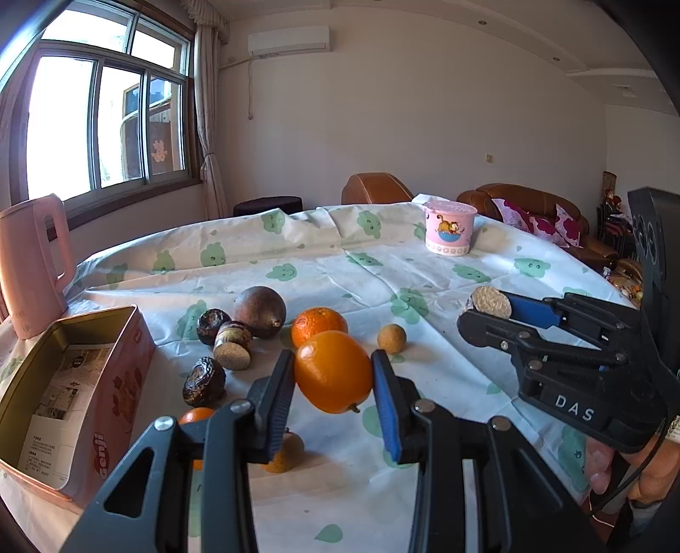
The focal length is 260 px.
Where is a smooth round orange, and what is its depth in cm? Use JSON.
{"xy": [334, 373], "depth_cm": 10.3}
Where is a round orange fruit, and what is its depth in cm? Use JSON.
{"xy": [199, 411], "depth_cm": 12.8}
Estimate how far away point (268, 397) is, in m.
0.08
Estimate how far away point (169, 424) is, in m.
0.06
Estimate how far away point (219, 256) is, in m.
0.40
